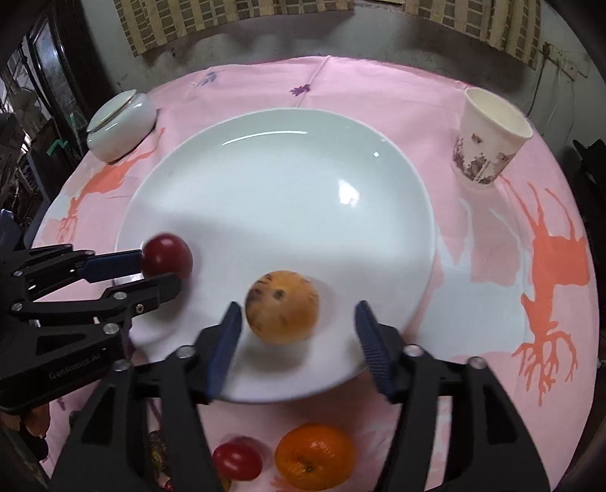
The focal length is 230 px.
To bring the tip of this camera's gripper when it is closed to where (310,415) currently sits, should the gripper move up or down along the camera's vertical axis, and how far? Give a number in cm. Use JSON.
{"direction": "down", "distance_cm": 7.1}

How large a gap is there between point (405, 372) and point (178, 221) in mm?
208

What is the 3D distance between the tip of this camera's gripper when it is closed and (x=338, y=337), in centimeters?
2.8

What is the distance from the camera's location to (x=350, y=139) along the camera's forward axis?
195mm

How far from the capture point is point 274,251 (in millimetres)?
171

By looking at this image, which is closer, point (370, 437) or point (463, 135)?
point (370, 437)

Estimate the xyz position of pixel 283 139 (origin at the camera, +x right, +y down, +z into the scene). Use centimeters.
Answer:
(-1.7, -10.8, 21.6)

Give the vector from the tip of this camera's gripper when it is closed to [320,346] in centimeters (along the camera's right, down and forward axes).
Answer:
(1.1, 2.3, 0.3)

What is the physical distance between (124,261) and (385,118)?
28.9cm

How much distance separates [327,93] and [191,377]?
1.055 feet

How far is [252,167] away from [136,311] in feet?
0.545

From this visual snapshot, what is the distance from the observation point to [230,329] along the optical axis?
9.2 centimetres

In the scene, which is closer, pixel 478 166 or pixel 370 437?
pixel 370 437

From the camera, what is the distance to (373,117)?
228 millimetres

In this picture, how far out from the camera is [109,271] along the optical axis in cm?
12.1

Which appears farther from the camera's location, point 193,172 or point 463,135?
point 193,172

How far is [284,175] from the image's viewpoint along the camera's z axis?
20.4 centimetres

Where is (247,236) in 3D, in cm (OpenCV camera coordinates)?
(-4.1, -0.9, 17.9)

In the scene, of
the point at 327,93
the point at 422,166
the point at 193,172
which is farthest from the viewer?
the point at 327,93

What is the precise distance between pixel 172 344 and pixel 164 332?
0.012 m

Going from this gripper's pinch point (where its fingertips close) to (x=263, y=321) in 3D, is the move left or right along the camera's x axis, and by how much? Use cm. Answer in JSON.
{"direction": "left", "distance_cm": 2.0}

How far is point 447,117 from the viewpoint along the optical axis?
220mm

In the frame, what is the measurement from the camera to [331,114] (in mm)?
201

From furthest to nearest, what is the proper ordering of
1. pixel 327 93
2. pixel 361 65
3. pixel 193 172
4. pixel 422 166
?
1. pixel 361 65
2. pixel 327 93
3. pixel 193 172
4. pixel 422 166

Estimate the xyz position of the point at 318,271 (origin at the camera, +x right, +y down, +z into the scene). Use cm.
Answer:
(1.2, 1.6, 16.0)

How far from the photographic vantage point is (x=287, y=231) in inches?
6.97
